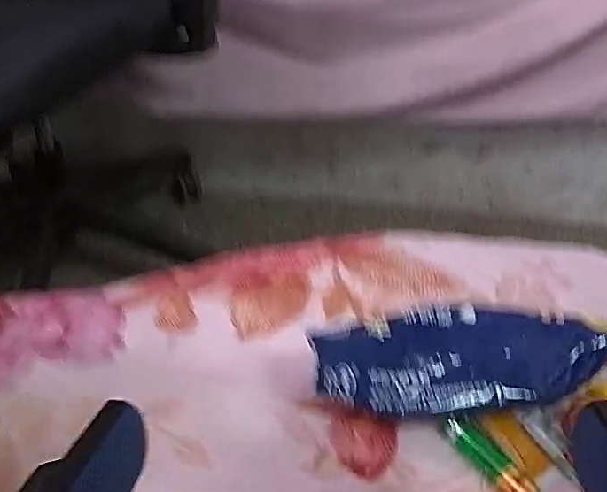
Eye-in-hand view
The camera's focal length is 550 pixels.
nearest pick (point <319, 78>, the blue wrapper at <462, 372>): the blue wrapper at <462, 372>
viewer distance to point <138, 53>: 52 centimetres
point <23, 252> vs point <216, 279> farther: point <23, 252>
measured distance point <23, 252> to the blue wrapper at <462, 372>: 79 centimetres
